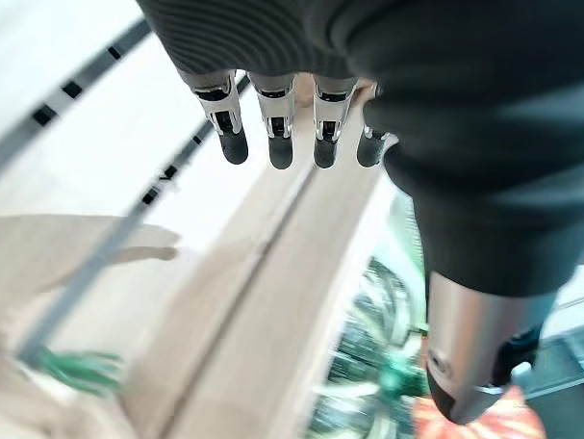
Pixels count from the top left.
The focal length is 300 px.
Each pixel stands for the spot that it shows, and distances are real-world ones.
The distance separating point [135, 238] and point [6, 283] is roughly 6.9 centimeters.
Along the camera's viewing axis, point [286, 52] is 7.5 centimeters out.
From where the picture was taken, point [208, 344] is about 17.7 centimeters away.
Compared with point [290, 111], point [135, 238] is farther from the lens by 6.7 centimeters.
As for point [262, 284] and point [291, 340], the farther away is point [262, 284].
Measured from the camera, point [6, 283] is 16.7 centimeters away.
